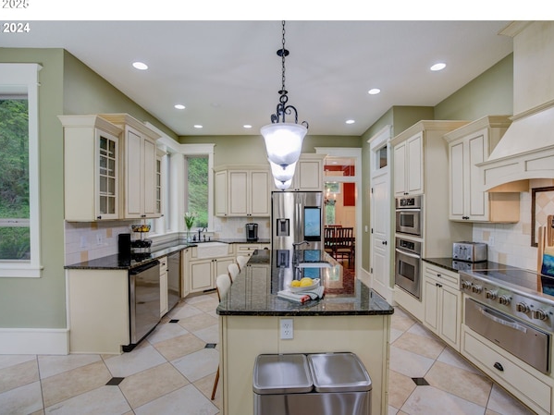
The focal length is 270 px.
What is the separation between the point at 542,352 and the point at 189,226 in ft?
16.0

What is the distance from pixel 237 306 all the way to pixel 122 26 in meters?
2.48

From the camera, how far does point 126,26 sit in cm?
234

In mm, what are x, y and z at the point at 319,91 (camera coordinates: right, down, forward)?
(564, -1536, 3577)

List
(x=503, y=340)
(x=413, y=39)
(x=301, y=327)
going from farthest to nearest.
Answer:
(x=413, y=39)
(x=503, y=340)
(x=301, y=327)

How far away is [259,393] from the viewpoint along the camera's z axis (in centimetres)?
126

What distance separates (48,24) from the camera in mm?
2364

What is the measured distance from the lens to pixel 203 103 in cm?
403

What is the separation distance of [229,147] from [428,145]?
379 cm

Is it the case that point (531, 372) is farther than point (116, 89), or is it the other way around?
point (116, 89)

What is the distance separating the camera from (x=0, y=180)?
113 inches

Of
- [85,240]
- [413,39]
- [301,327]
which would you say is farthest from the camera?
[85,240]

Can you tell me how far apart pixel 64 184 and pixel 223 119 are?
2.66m

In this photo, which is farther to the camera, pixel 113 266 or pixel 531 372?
pixel 113 266

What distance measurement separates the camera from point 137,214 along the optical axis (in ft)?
11.1

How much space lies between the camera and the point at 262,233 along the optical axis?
5.65 meters

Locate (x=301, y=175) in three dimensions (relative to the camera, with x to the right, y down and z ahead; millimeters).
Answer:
(482, -618, 5195)

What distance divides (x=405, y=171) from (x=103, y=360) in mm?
4075

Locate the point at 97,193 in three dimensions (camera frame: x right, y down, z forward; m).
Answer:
(-1.78, -0.14, 2.75)

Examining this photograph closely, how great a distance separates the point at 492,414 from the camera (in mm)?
1916

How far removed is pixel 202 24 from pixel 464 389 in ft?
12.2

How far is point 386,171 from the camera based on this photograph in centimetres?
444
